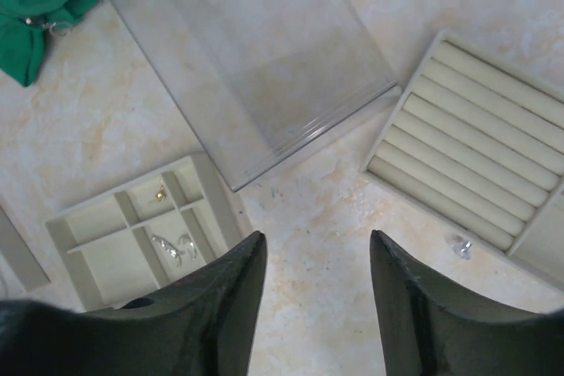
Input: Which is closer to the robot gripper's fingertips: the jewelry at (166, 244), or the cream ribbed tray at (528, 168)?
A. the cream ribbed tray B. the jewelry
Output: A. the cream ribbed tray
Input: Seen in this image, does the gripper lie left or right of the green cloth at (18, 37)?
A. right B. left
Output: A. right
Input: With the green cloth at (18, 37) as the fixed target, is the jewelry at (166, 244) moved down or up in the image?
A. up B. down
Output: A. up
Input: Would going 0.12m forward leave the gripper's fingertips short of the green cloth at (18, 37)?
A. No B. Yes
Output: B. Yes
